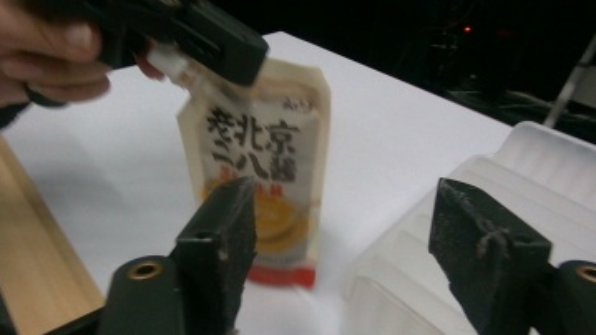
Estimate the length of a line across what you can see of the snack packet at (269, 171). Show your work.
Physical span ≈ 8.4 cm
Opposite edges: (189, 164), (323, 176)
Span in pixels = √((323 − 189)² + (176 − 164)²) = 135 px
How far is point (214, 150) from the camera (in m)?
0.211
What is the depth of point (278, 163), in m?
0.203
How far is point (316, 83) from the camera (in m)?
0.177
